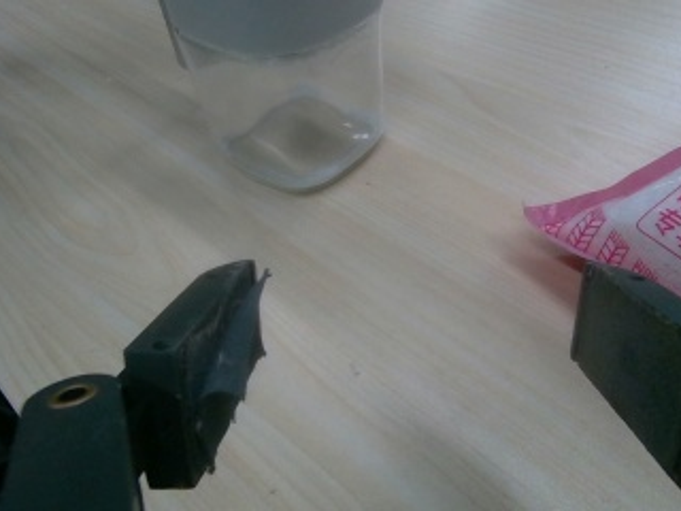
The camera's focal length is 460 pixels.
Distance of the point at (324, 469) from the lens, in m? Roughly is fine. Around 0.14 m
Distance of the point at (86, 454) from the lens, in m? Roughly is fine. Around 0.06 m
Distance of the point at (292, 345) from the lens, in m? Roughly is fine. Around 0.17 m
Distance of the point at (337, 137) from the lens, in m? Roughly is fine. Around 0.21 m
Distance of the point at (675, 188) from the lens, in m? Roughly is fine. Around 0.15 m
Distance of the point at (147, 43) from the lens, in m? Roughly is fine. Around 0.33 m
